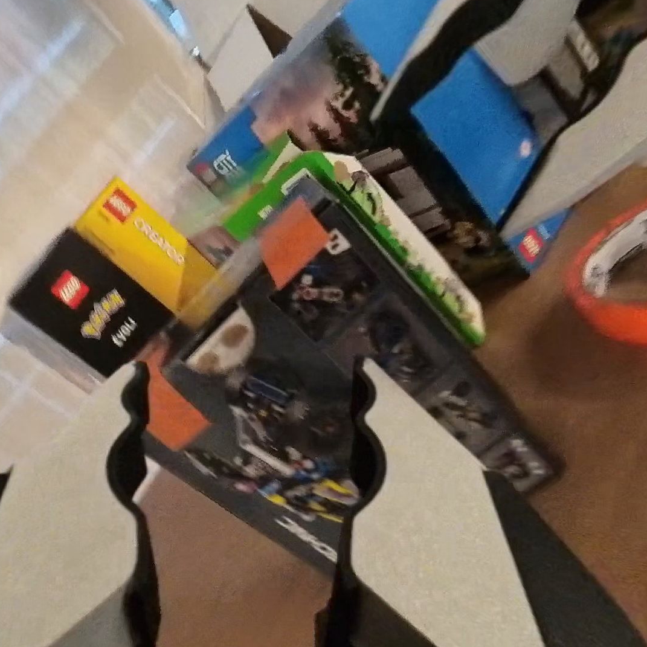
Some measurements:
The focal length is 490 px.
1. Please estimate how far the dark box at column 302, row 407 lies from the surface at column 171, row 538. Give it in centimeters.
37
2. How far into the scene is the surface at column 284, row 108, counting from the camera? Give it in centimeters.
38
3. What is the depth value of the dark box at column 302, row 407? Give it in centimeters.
22
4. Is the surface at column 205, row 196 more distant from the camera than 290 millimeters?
yes
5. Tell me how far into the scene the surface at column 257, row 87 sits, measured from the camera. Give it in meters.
0.41
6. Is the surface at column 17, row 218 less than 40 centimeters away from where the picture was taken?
no
